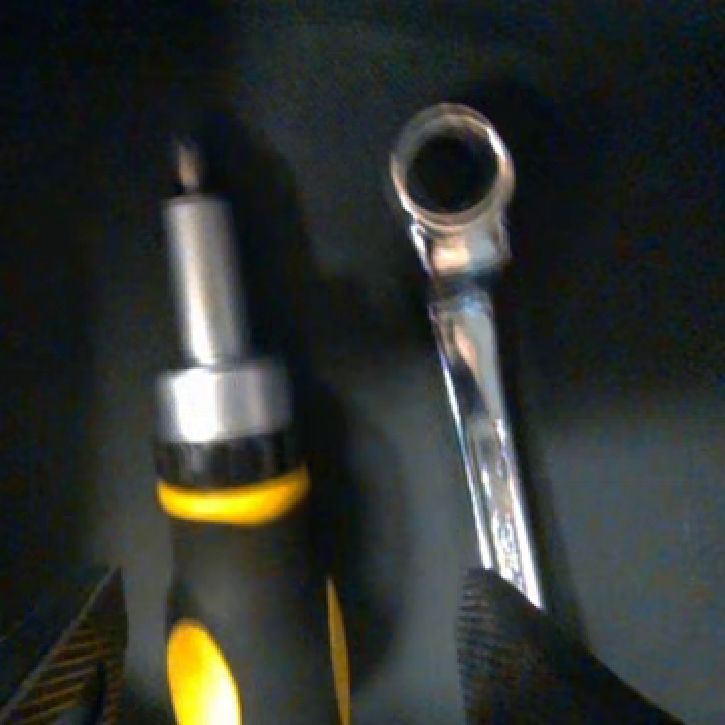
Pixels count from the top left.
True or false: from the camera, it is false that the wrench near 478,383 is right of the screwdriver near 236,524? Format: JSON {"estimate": "false"}
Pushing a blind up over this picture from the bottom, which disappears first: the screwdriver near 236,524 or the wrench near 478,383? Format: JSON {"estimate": "the screwdriver"}
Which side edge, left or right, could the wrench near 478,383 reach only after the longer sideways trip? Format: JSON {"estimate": "left"}
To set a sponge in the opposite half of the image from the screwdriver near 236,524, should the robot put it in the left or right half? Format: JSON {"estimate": "right"}
